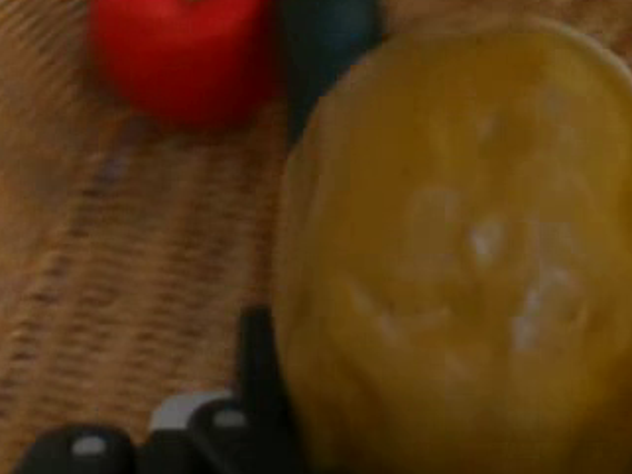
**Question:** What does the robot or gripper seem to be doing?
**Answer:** Reaching for or grasping the yellow-brown object

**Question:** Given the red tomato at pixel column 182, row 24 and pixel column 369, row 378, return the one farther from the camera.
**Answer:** red tomato at pixel column 182, row 24

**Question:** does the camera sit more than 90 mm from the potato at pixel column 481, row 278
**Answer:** yes

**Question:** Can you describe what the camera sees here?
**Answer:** A large, shiny yellow-brown lumpy object, possibly a potato, fills the right side of the view, close to the camera. Behind it are a round red object that looks like a tomato and part of a dark bluish-green item, all on a brown woven surface. Black gripper parts show along the bottom edge.

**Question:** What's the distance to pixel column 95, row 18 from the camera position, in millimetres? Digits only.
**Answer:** 387

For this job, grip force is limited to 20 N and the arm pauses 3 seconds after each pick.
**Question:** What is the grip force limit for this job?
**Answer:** The grip force limit is 20 N.

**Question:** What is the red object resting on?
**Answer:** A brown woven surface

